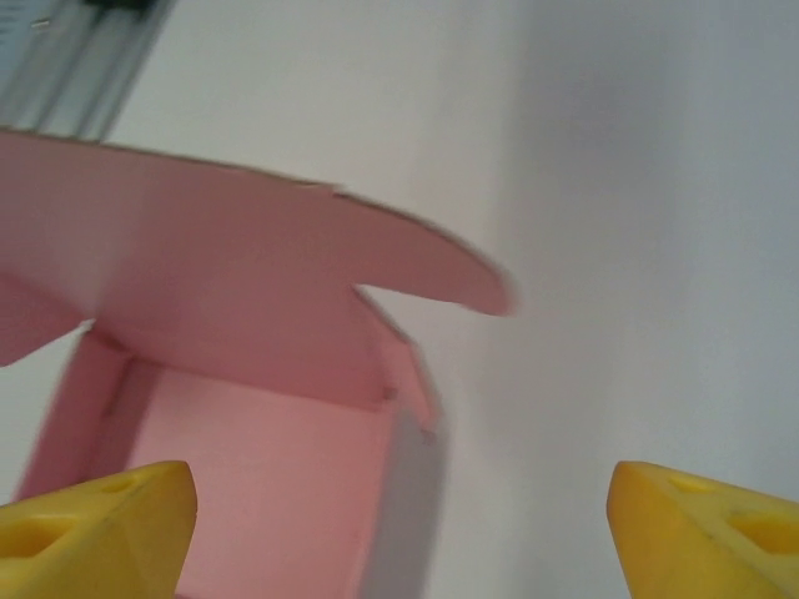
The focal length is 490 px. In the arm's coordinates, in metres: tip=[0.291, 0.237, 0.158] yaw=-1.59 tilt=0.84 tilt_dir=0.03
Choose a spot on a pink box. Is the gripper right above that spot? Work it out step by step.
Pink box: pixel (272, 377)
Going straight down, the gripper lands at: (423, 489)
Error right in the image ≈ -0.068 m
Error up in the image ≈ 0.048 m
Image right, in the arm's axes = (cos(yaw), sin(yaw)) = (cos(-1.59), sin(-1.59)) = (-0.019, -1.000)
Image up, in the arm's axes = (-sin(yaw), cos(yaw)) = (1.000, -0.019)
Move = error right × image right + error up × image up = -0.068 × (-0.019, -1.000) + 0.048 × (1.000, -0.019) = (0.049, 0.067) m
Goal = tip + move = (0.291, 0.237) + (0.049, 0.067) = (0.340, 0.304) m
Length of the move = √(0.049² + 0.067²) = 0.083 m
Lined up (within 0.02 m)? 0.083 ≥ 0.02, so no
